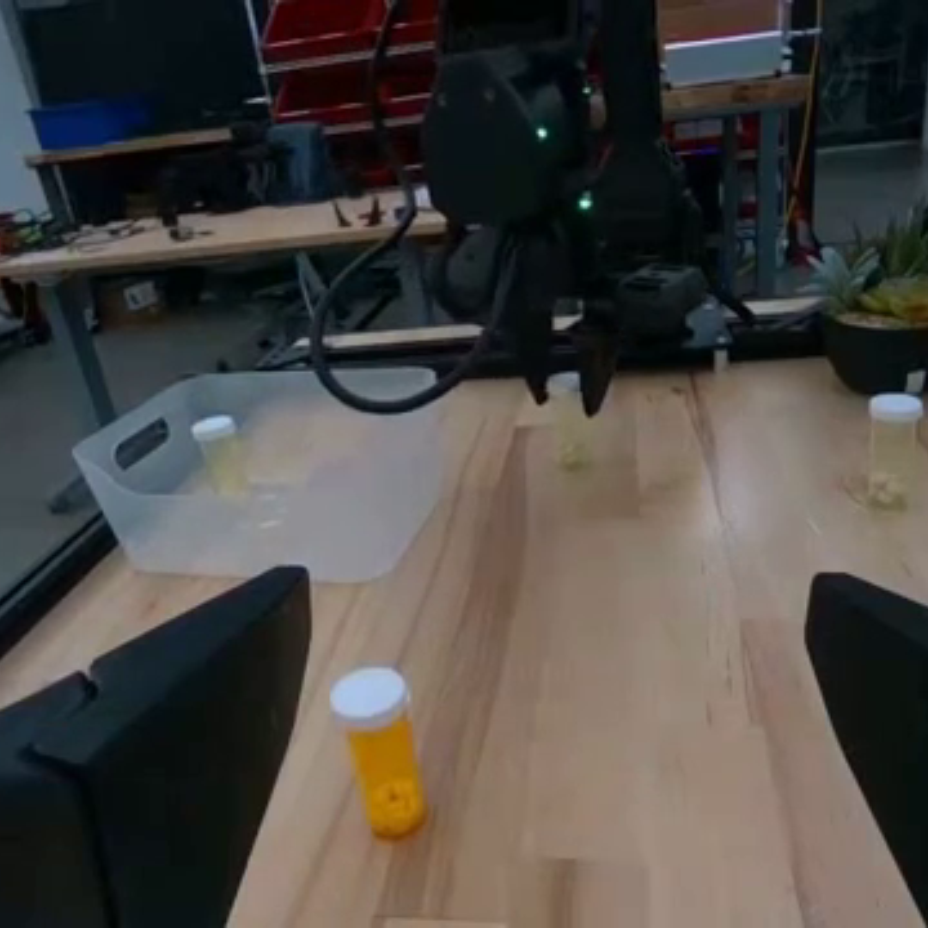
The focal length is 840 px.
Query: fingertips to the bottle seen at (372, 692), forward component along the gripper's axis only (centimeters)? Format: JSON
Result: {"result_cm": 14.7}
Query: Is the bottle seen at (372, 692) found on the right side of the jaws from the camera's view? Format: JSON
Result: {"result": false}
Query: What is the vertical displacement of the bottle seen at (372, 692) from the gripper axis in the tool frame (centimeters)? Format: JSON Count down as positive.
Result: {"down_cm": 11.3}
